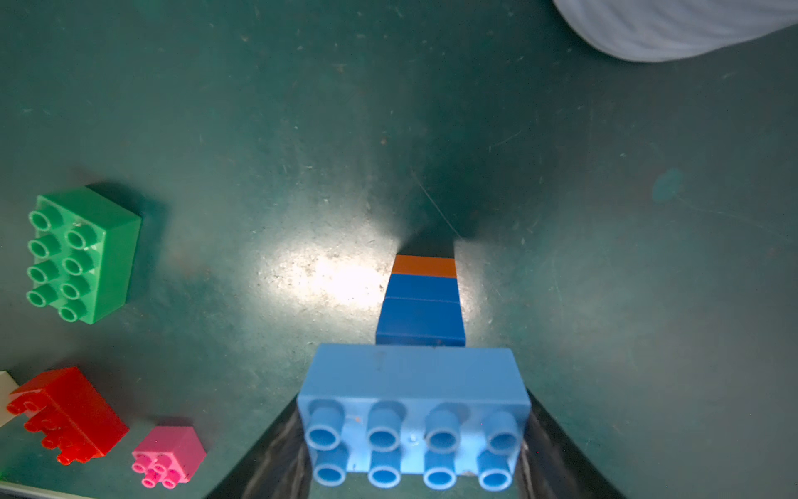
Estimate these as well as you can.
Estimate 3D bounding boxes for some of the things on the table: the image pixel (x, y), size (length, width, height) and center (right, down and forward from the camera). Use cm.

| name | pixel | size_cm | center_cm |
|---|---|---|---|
| orange toy brick | [404, 265] | [3.1, 0.4, 1.7] | [1.3, 0.7, 14.4] |

